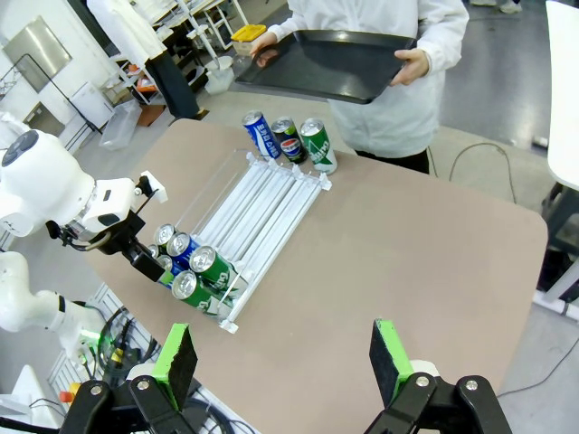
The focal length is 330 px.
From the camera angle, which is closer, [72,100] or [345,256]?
[345,256]

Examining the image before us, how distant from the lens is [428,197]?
2.023 ft

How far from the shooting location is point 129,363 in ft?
2.646

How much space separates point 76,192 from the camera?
38.2 centimetres

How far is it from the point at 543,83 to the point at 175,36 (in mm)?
3273

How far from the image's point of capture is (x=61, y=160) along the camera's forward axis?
1.167ft

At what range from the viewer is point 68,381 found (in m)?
0.861

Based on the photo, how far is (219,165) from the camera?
0.887 meters

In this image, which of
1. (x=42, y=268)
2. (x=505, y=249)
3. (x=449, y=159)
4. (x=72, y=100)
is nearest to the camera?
(x=505, y=249)

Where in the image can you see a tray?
(325, 63)

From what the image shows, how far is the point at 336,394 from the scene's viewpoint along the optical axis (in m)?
0.491

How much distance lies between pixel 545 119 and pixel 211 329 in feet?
7.231

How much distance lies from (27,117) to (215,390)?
422.9cm

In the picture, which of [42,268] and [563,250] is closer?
[563,250]

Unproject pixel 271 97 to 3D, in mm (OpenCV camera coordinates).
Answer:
(-148, -1038, 2547)

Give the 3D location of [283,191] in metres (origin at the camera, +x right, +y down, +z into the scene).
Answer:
(-0.015, -0.076, 0.745)

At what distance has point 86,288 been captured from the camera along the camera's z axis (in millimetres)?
2208

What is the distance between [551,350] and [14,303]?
191.8cm
